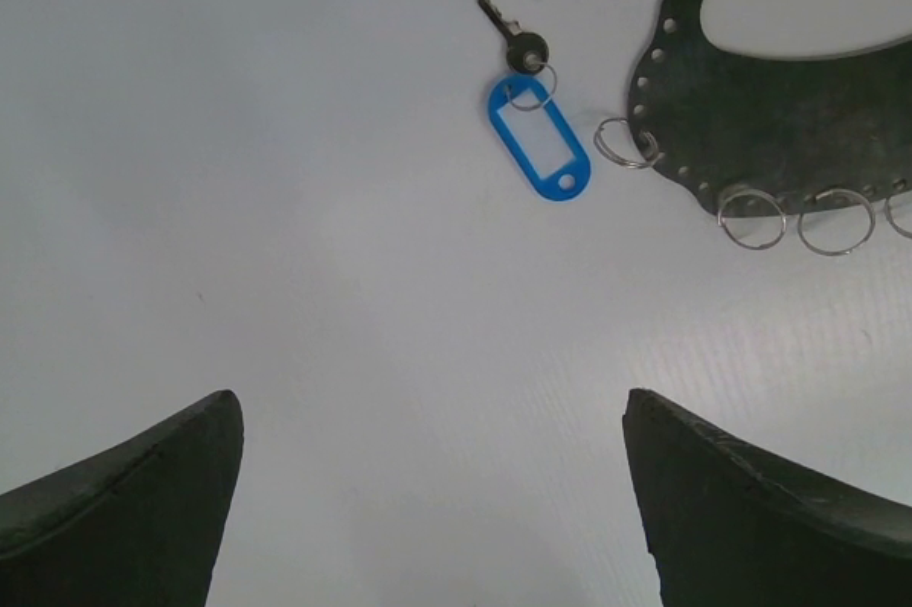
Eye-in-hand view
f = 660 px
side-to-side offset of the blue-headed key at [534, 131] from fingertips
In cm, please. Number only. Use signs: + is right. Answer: +3.6
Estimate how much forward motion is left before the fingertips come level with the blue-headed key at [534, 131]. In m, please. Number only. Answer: 0.123
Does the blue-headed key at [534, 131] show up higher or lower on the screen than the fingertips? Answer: higher
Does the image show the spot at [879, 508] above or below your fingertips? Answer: below
